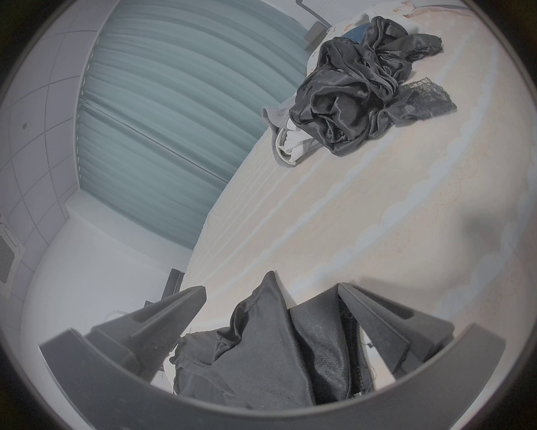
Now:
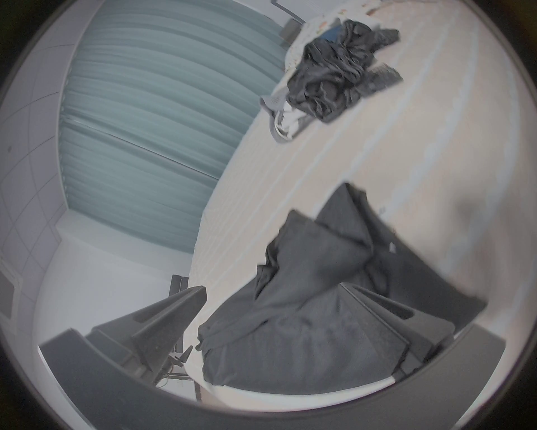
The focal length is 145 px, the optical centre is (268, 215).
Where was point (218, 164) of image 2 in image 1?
[228, 166]
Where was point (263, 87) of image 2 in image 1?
[283, 92]
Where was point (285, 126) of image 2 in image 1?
[287, 148]
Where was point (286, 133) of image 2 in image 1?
[288, 157]
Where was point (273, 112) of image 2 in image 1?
[277, 128]
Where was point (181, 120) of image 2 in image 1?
[195, 118]
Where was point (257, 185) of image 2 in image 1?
[250, 211]
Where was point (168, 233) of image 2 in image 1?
[173, 227]
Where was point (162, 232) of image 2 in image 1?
[166, 225]
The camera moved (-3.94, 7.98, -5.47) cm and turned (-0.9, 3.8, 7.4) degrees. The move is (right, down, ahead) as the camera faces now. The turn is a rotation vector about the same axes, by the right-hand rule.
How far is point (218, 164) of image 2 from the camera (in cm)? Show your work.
Same point in image 1: (228, 166)
Lens distortion: small
Corrected for the turn = (228, 166) rotated by (0.9, -3.8, -7.4) degrees = (211, 169)
Parallax in x = 211 − 218 = -7 px, too small to triangulate
Depth by eye ≈ 149.0 cm
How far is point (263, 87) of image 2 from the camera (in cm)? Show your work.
Same point in image 1: (283, 92)
Lens distortion: too large to triangulate
Depth by eye ≈ 106.0 cm
